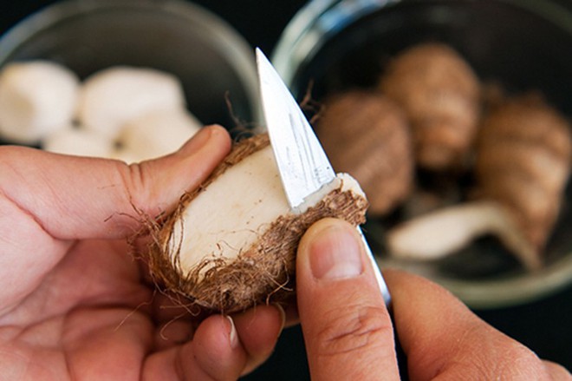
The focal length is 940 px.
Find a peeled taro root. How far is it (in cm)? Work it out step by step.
Pixel: (242, 232)
Edges: (157, 282), (346, 174)
Size in pixels = √((346 - 157)² + (282 - 174)²) = 218 px
Real size ≈ 6.2 cm
Depth = focal length × real size / size in pixels = 940 × 6.2 / 218 = 26.7 cm
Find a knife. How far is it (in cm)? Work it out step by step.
Pixel: (297, 148)
Edges: (256, 49), (387, 305)
Size in pixels = √((387 - 256)² + (305 - 49)²) = 288 px
Real size ≈ 7.8 cm
Depth = focal length × real size / size in pixels = 940 × 7.8 / 288 = 25.5 cm
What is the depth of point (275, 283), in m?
0.27
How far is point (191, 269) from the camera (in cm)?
26.2
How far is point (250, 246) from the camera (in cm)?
26.2
